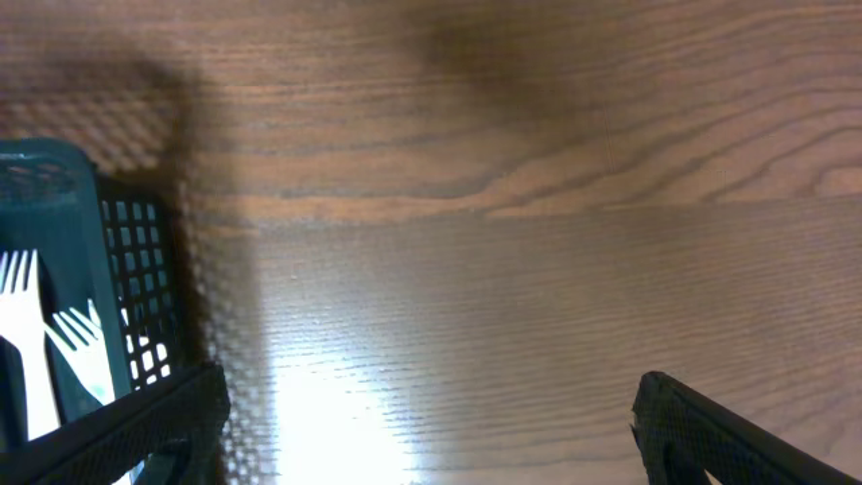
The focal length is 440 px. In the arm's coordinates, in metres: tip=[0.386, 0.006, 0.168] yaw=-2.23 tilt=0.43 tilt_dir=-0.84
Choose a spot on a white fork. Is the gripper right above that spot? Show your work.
White fork: at (22, 328)
Where the gripper would land: (404, 293)
Error right in the image ≈ -0.218 m
Error up in the image ≈ -0.018 m
Image right, in the arm's axes = (cos(yaw), sin(yaw)) = (cos(-2.23), sin(-2.23)) = (-0.612, -0.790)
Image up, in the arm's axes = (-sin(yaw), cos(yaw)) = (0.790, -0.612)
Move = error right · image right + error up · image up = -0.218 · (-0.612, -0.790) + (-0.018) · (0.790, -0.612) = (0.119, 0.183) m
Target = tip + move = (0.386, 0.006) + (0.119, 0.183) = (0.505, 0.189) m
Length of the move = √(0.119² + 0.183²) = 0.218 m
Lined up (within 0.02 m)? 0.218 ≥ 0.02, so no
